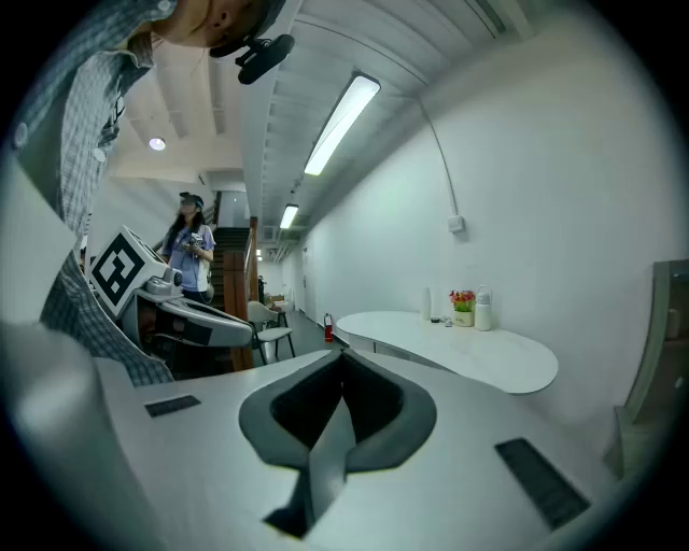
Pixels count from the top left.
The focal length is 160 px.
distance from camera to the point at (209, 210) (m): 3.72
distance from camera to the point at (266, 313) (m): 1.96
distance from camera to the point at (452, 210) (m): 0.87
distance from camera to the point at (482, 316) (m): 0.63
